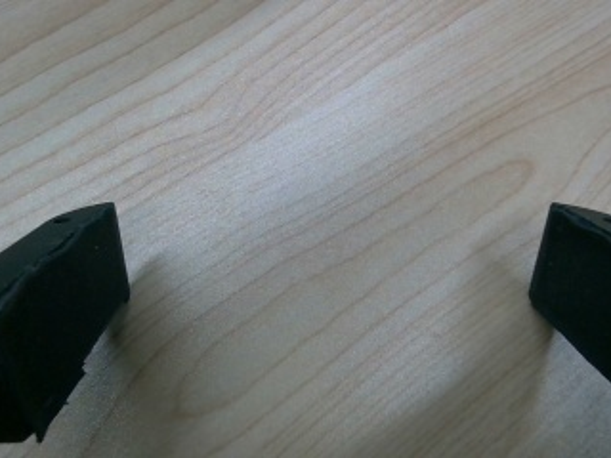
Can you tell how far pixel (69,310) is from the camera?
6.6 cm
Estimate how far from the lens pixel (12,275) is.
5.7 cm
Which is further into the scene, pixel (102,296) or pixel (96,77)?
Pixel (96,77)
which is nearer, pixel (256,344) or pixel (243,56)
Pixel (256,344)
